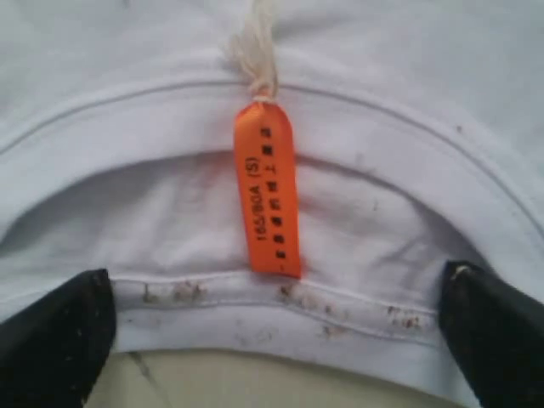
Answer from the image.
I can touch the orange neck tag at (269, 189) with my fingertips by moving 0.2 cm left, 3.2 cm up and 0.2 cm forward.
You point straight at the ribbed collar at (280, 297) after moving 0.1 cm right and 0.2 cm down.
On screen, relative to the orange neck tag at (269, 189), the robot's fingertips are lower.
